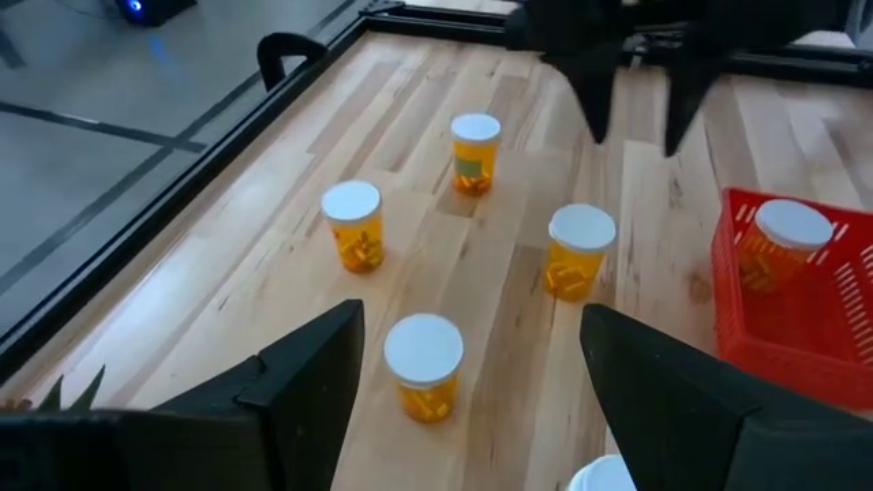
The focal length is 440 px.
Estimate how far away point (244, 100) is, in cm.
220.2
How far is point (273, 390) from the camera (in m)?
0.06
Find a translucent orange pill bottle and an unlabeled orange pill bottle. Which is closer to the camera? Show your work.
Translucent orange pill bottle: at (423, 341), depth: about 25.2 cm
Unlabeled orange pill bottle: at (583, 225), depth: about 31.3 cm
Depths: 25.2 < 31.3
Closer: translucent orange pill bottle
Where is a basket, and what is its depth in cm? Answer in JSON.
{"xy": [793, 332], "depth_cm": 32.4}
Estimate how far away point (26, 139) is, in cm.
200.2
